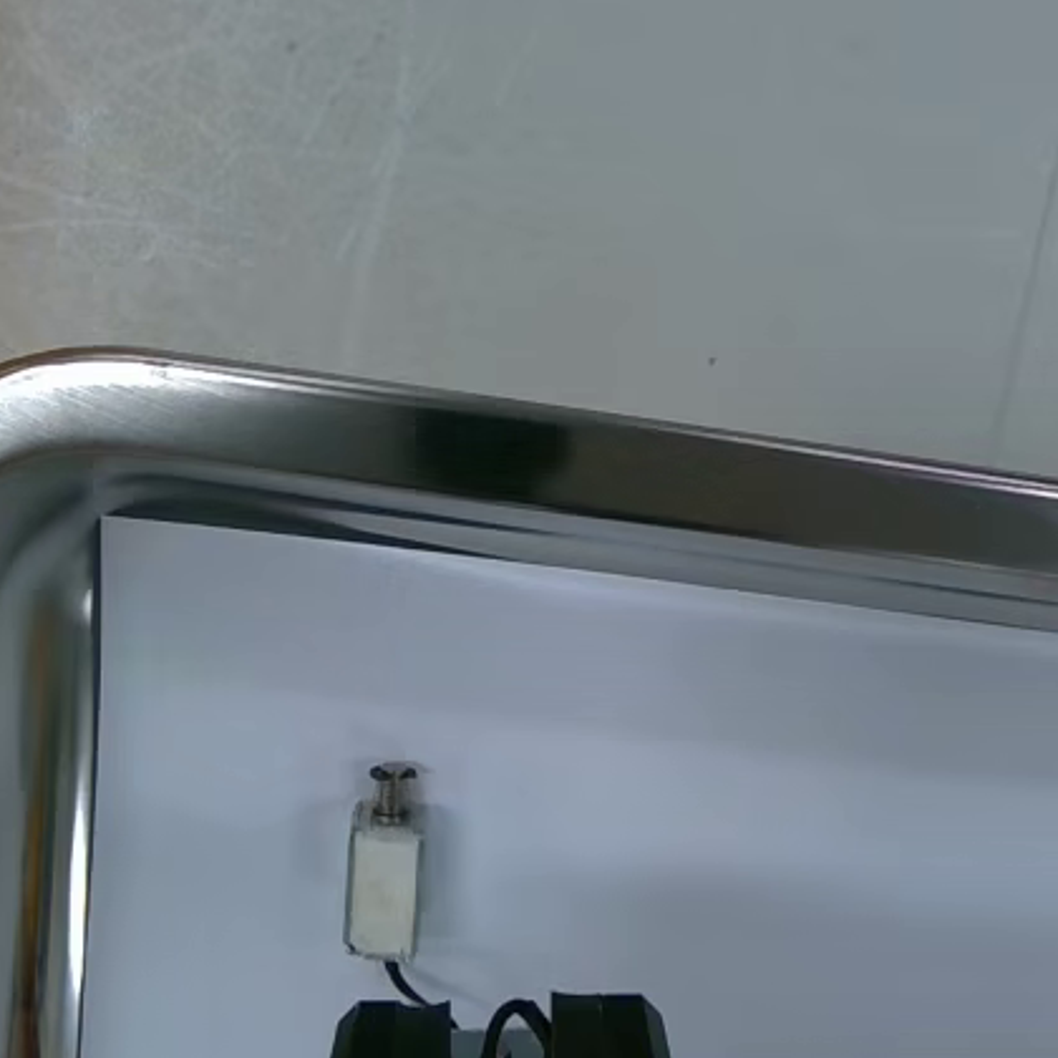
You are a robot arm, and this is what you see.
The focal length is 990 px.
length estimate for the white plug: 0.028 meters
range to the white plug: 0.144 meters
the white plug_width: 0.011 meters
